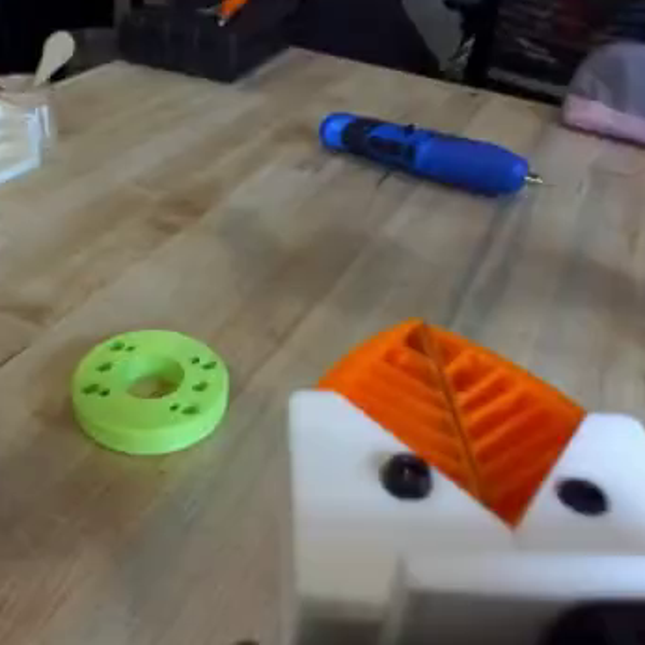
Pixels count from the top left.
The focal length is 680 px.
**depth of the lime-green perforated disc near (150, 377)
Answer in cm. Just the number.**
41.4

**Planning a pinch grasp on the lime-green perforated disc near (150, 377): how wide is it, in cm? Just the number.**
8.7

